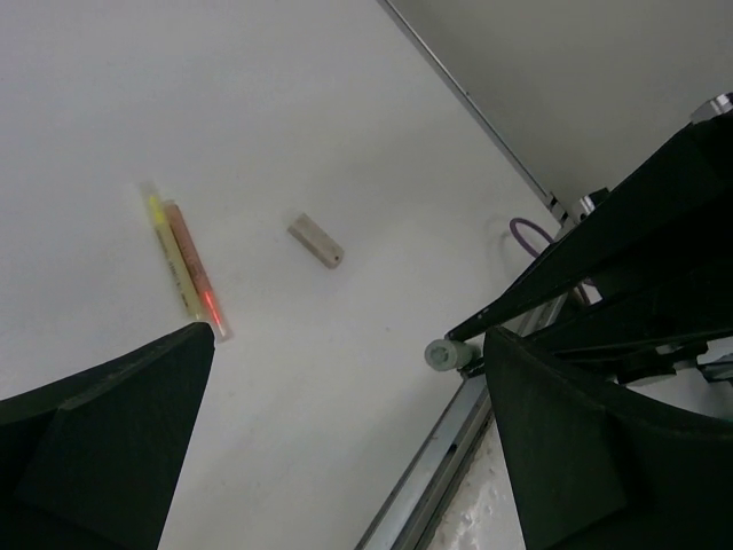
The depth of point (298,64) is 49.9 cm.
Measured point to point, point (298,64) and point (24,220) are 32.4 cm apart.
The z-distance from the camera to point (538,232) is 62.2 cm.
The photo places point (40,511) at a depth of 7.2 cm.
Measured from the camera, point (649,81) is 61.1 cm away.
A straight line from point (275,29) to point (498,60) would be 37.7 cm long.
